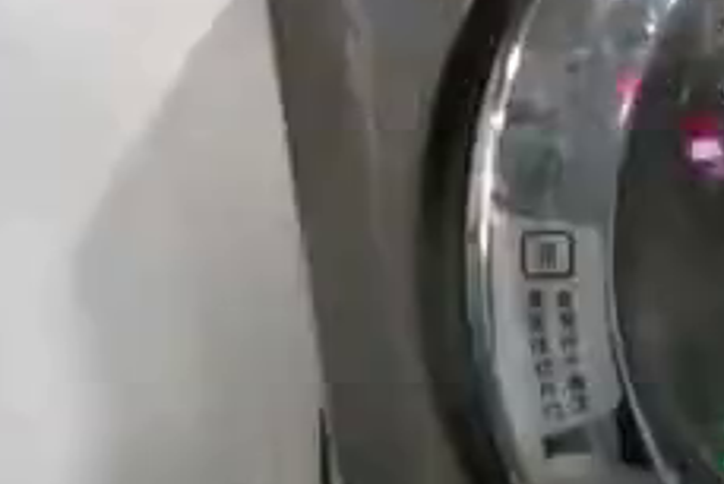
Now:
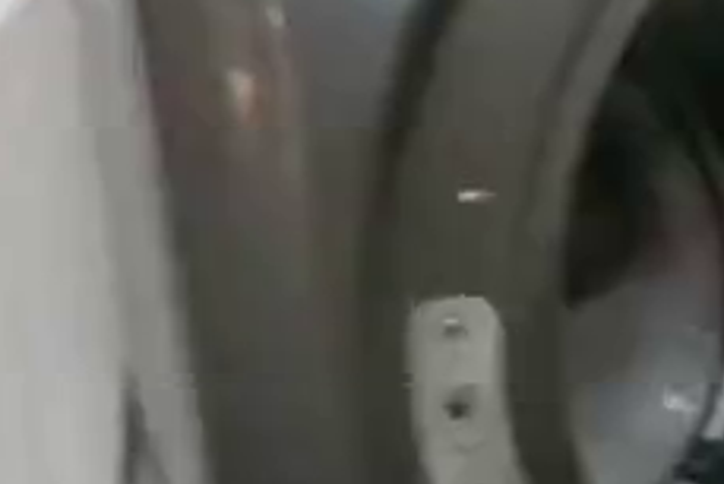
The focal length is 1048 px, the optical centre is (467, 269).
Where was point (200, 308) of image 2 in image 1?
[312, 246]
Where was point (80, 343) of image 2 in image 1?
[289, 273]
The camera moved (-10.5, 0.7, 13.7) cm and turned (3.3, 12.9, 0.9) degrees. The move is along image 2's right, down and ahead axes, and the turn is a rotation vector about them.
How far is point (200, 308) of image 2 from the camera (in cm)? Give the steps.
Same point in image 1: (312, 246)
Lens distortion: small
Without the rotation = (312, 246) rotated by (-3.3, -12.9, -0.9) degrees = (58, 312)
Shift in x = 58 - 200 = -142 px
Pixels from centre = 58 - 467 = -409 px
Depth = (focal length * move right - pixels from centre * move ahead) / shift = (1048 * (-10.5) - (-409) * 13.7) / (-142) = (-11004 - (-5603.3)) / (-142) = -5400.7 / (-142) = 38.0 cm
